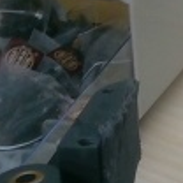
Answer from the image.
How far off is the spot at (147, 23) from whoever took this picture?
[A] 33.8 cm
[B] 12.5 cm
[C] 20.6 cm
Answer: C
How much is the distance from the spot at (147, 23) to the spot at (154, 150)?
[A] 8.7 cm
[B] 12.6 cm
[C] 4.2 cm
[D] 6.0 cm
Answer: A
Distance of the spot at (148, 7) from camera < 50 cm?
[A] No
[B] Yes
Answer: B
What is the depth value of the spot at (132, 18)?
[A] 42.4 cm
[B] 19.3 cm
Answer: B
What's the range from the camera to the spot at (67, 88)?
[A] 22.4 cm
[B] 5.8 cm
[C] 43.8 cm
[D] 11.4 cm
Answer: A
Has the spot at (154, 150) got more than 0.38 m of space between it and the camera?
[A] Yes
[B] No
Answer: B
